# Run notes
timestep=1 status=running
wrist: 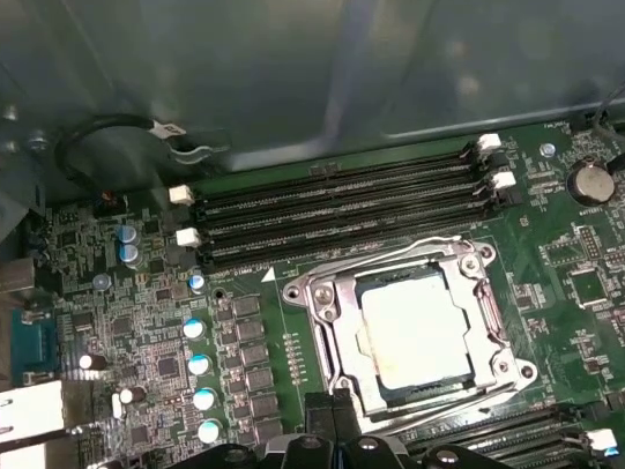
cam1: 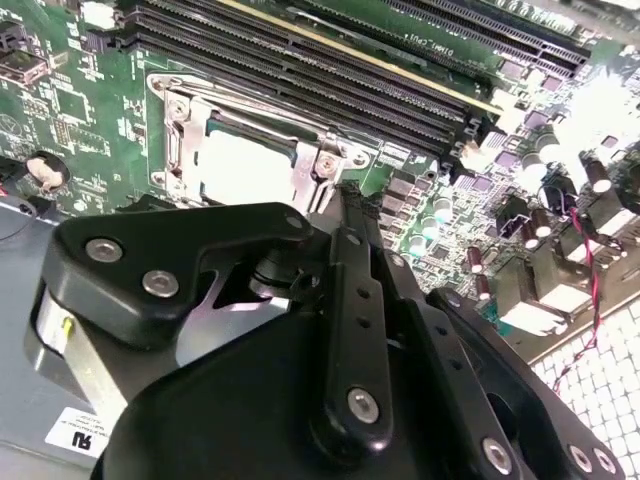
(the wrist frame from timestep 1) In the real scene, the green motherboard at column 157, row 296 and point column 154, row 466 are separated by 6.8 centimetres, point to point.
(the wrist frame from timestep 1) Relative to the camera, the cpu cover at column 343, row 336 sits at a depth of 19.7 centimetres.
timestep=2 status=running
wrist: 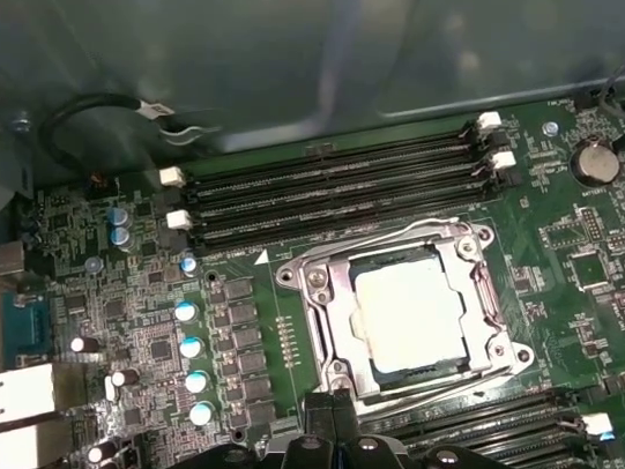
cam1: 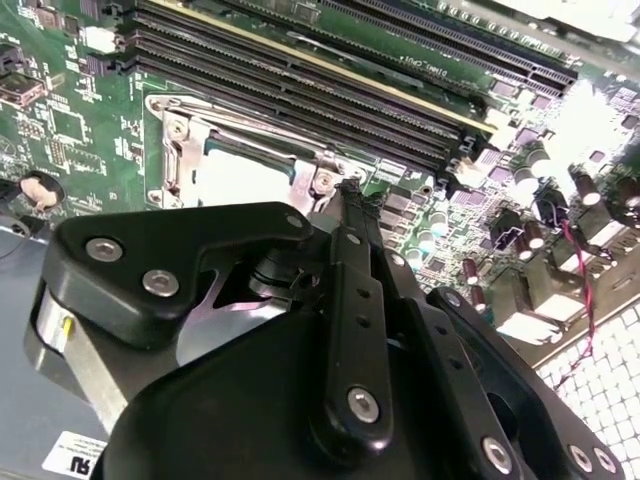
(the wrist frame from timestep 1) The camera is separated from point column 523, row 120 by 24.1 centimetres.
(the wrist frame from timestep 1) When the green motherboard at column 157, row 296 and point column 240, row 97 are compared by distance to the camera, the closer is point column 240, row 97.
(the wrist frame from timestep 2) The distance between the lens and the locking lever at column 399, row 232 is 20.7 centimetres.
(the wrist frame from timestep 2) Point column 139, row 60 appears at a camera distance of 14.9 centimetres.
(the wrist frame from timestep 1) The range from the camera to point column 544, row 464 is 18.9 centimetres.
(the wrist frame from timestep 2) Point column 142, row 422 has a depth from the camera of 18.4 centimetres.
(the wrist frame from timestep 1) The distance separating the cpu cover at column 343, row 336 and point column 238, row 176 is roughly 9.0 centimetres.
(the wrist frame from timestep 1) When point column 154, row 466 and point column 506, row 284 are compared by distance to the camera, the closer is point column 154, row 466.
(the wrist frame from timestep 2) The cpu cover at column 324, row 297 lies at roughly 19.9 centimetres from the camera.
